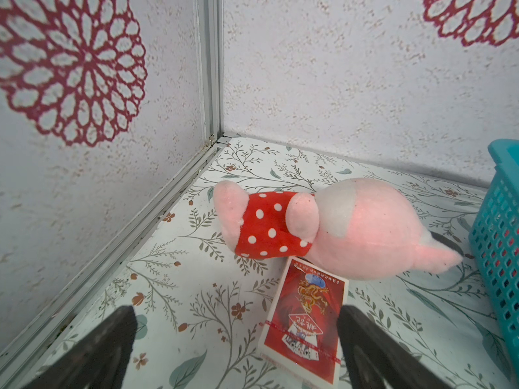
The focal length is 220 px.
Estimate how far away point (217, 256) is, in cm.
24.3
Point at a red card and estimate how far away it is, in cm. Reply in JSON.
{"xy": [299, 341], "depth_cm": 17.0}
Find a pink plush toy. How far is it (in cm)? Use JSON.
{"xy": [353, 227], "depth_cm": 16.8}
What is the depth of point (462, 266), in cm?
23.7
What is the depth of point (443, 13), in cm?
28.7
